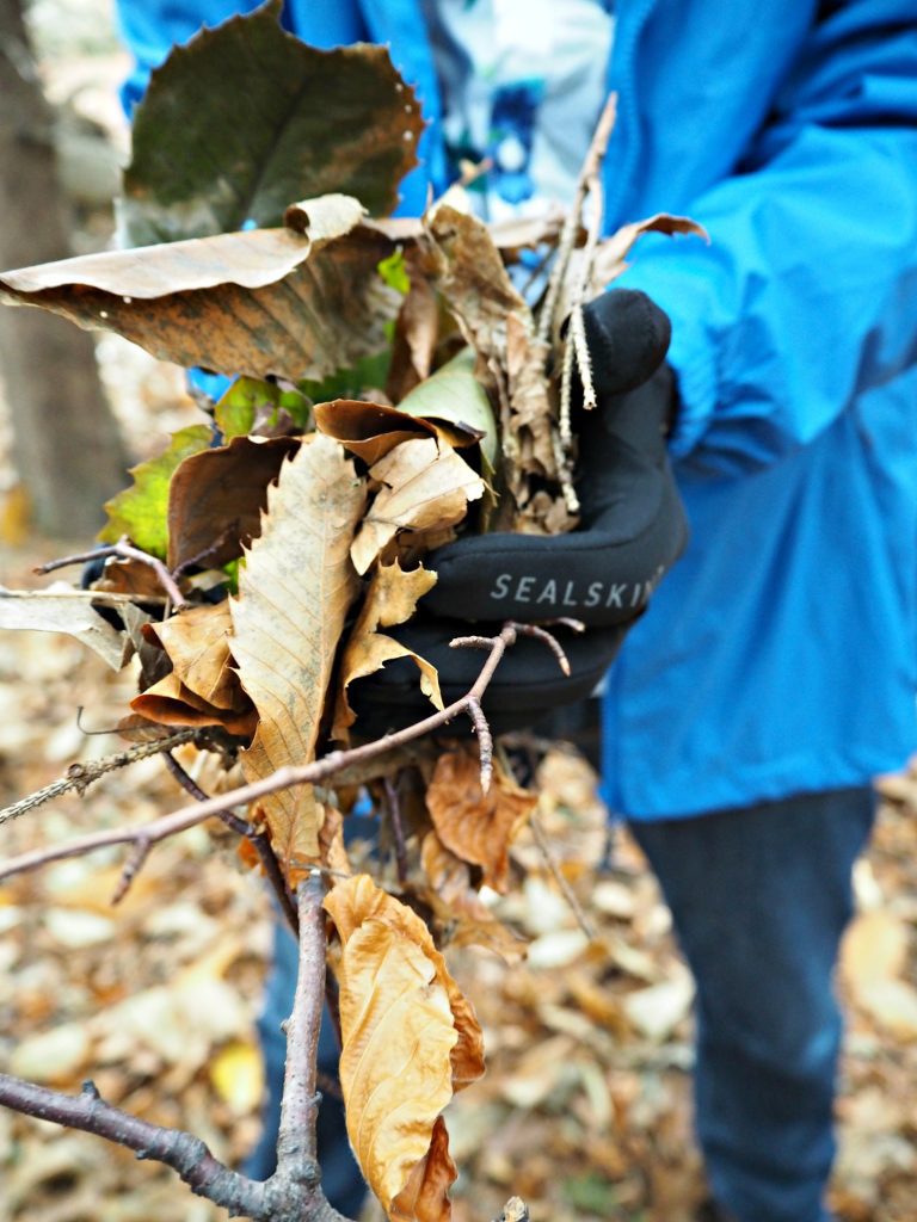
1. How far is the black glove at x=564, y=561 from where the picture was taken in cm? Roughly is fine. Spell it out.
thirty-eight centimetres
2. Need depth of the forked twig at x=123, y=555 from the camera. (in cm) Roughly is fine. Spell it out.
thirty-eight centimetres
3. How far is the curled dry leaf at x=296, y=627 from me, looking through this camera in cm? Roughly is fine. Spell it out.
thirty-five centimetres
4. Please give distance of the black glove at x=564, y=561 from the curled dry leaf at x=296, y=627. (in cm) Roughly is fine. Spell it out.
nine centimetres
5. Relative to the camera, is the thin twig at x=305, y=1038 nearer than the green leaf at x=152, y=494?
yep
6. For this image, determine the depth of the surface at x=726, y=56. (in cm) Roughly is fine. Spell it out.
fifty centimetres
